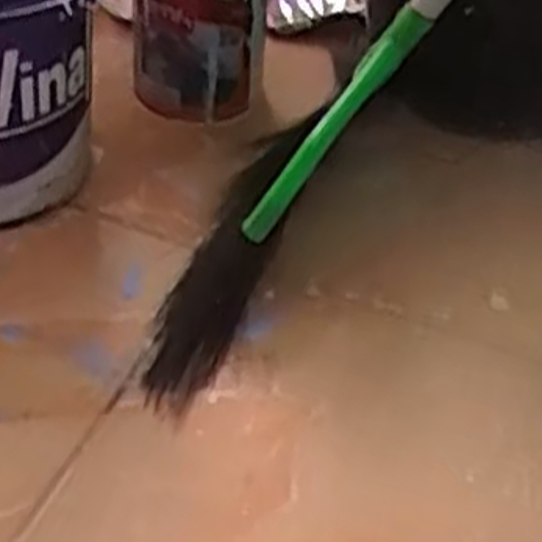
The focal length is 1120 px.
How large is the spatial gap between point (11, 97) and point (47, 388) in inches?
7.25

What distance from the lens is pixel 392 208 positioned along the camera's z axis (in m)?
0.815

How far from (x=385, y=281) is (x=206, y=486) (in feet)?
0.661

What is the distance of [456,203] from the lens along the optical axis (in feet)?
2.688

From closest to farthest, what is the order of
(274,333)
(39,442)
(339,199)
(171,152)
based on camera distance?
(39,442), (274,333), (339,199), (171,152)

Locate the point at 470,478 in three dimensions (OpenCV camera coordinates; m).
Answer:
(0.117, 0.121, 0.654)

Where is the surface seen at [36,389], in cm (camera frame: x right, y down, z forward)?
(-14.1, 7.1, 68.5)

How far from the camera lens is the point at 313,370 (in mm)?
710

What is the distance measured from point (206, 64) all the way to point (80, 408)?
301 millimetres

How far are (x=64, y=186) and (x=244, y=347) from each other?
0.628 feet

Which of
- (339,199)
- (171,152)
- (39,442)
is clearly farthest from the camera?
(171,152)

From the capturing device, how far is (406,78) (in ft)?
3.037

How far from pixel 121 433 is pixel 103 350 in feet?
0.221

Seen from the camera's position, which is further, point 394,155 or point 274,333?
point 394,155

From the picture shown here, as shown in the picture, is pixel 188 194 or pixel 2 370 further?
pixel 188 194

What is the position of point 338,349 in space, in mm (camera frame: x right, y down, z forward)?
(44, 51, 730)

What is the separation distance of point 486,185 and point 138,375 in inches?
12.34

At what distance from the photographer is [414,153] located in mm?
861

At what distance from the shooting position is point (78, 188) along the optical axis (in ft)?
2.654

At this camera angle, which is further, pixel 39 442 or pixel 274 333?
pixel 274 333

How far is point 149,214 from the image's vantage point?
0.829 meters

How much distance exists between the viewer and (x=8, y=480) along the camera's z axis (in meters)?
0.637

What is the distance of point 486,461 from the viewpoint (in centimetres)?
66.3
